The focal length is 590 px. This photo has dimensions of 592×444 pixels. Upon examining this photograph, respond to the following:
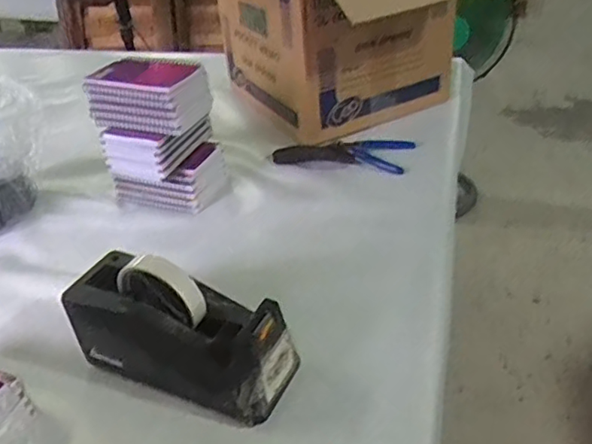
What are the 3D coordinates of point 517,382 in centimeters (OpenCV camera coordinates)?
(55.7, 40.3, 147.4)

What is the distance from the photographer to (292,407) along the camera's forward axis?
0.516 meters

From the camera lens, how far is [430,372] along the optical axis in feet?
1.787

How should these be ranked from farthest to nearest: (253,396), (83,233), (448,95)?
(448,95) → (83,233) → (253,396)

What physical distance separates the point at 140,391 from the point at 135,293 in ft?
0.316

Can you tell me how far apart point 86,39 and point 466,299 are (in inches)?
77.93

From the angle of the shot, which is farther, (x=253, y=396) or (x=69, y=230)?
(x=69, y=230)

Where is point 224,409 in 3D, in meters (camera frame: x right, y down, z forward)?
(-0.062, 0.162, 0.513)

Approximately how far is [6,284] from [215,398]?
1.056 ft

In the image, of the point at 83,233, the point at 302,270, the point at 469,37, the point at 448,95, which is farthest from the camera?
the point at 469,37

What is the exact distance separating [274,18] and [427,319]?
0.478 m

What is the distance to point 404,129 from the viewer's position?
0.891m

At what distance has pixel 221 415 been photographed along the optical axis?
51.6 centimetres

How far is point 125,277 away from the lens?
523mm

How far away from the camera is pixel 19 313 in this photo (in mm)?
646

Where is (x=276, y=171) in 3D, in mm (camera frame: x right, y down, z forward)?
(-28, -73, 846)

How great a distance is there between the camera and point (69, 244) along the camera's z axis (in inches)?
29.63

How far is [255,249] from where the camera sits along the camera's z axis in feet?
2.301

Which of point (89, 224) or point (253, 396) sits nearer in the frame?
point (253, 396)

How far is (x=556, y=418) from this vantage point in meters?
1.404

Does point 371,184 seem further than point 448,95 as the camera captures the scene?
No

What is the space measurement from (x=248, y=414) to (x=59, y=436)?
0.171m

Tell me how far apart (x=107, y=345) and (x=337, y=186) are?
0.382m
